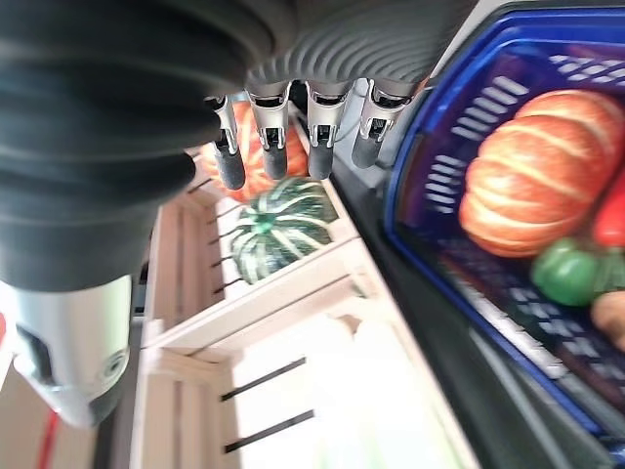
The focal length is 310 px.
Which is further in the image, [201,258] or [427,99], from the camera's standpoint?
[201,258]

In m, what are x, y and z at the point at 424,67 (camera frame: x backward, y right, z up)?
(-0.090, 0.037, 0.052)

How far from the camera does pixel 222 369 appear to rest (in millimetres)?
591

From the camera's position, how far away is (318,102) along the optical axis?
0.147m

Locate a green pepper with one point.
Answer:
(576, 275)

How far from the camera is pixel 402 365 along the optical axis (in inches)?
15.61

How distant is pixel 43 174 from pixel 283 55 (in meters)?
0.056

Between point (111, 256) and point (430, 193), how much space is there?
52.4cm

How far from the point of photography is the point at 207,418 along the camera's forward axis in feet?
1.733

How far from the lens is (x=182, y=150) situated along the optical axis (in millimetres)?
60

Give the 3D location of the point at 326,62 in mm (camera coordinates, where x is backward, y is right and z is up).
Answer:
(-81, 8, 49)

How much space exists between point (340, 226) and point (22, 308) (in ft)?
1.404

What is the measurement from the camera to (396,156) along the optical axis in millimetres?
485

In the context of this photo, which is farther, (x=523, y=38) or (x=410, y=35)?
(x=523, y=38)

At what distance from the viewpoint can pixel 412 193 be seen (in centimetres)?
50.2

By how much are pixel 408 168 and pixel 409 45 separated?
43.6 centimetres

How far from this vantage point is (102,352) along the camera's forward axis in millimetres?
70

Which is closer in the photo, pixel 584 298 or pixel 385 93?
pixel 385 93
